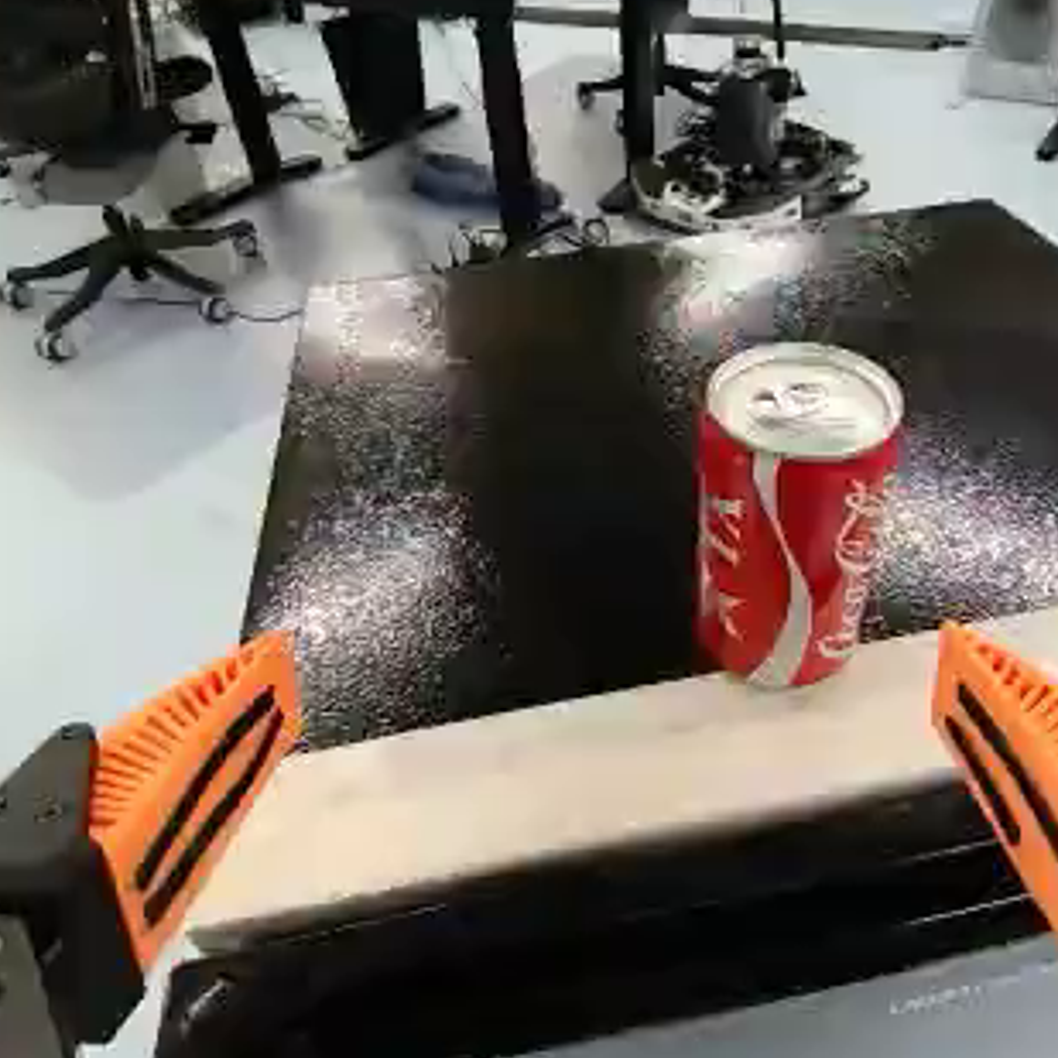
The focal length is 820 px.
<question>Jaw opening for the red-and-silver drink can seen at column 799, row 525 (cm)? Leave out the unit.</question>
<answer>5.3</answer>
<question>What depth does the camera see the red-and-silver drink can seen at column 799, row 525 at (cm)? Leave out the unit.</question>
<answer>22.7</answer>
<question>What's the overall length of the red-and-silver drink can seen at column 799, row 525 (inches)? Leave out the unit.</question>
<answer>4.3</answer>
